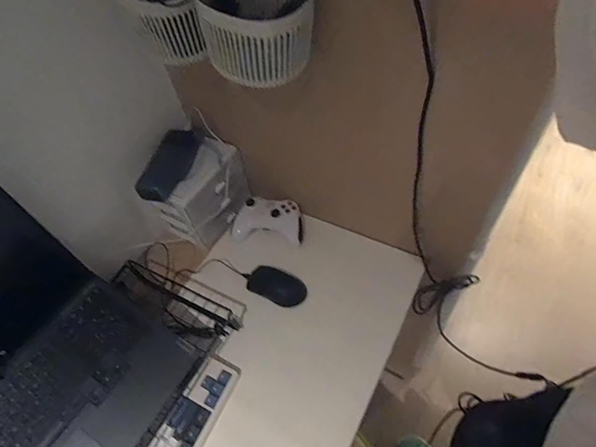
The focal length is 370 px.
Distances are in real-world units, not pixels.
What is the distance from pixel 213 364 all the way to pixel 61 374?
0.226 metres

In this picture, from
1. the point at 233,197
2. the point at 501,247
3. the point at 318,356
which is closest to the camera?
the point at 318,356

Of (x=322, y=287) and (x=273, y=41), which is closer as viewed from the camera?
(x=273, y=41)

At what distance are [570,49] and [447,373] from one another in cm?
133.8

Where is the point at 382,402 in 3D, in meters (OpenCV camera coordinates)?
(0.297, 0.632, 1.319)

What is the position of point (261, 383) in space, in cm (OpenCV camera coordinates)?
(-6.2, 26.6, 60.7)

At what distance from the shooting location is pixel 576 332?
1.392 metres

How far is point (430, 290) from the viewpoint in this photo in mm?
698

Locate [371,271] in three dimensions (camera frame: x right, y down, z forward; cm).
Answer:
(14.1, 9.2, 71.5)

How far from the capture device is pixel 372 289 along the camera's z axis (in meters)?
0.701

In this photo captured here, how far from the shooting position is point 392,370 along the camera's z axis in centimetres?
135.5

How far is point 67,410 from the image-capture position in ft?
1.645

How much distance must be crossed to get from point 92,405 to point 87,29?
0.625 m

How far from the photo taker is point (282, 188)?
77.6 cm

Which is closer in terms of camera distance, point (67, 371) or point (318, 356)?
point (67, 371)

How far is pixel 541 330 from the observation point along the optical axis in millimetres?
1428

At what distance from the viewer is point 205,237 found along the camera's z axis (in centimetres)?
77.2

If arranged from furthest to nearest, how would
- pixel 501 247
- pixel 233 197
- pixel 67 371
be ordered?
pixel 501 247
pixel 233 197
pixel 67 371

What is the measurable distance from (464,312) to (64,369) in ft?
4.618

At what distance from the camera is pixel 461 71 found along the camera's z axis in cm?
45.4

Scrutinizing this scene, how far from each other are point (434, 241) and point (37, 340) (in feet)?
2.166

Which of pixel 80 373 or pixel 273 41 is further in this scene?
pixel 80 373

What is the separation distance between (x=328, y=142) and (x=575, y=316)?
1317mm
